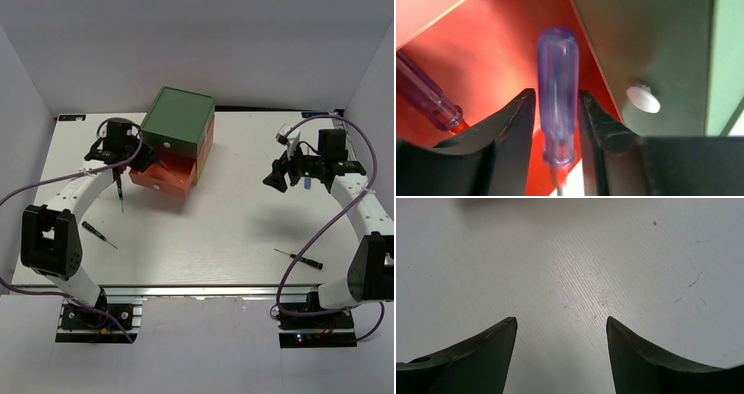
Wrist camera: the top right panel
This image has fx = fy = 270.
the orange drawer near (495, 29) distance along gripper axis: 66 mm
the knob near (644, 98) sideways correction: right 50 mm
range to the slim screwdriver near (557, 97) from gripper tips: 12 mm
